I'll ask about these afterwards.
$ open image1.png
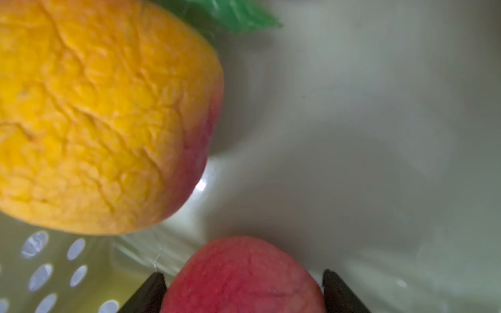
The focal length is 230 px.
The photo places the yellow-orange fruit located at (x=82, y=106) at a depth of 5.0 centimetres.
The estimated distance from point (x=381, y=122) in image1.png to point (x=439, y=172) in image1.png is 2.9 centimetres.
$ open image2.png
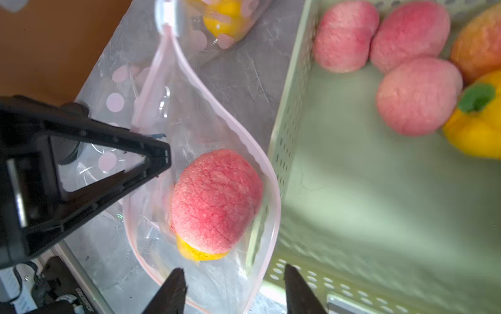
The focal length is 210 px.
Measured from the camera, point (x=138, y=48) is 38.4 centimetres away.
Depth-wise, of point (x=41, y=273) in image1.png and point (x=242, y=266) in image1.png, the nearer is point (x=242, y=266) in image1.png.
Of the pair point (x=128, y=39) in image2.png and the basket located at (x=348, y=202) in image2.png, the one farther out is point (x=128, y=39) in image2.png.
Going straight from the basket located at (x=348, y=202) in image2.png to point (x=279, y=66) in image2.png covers 18.3 centimetres.
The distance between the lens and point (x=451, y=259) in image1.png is 9.8 centimetres.
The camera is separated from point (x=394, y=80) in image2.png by 20.5 centimetres.
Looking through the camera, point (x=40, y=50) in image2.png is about 35.9 centimetres away.
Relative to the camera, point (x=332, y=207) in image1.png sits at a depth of 9.8 centimetres.
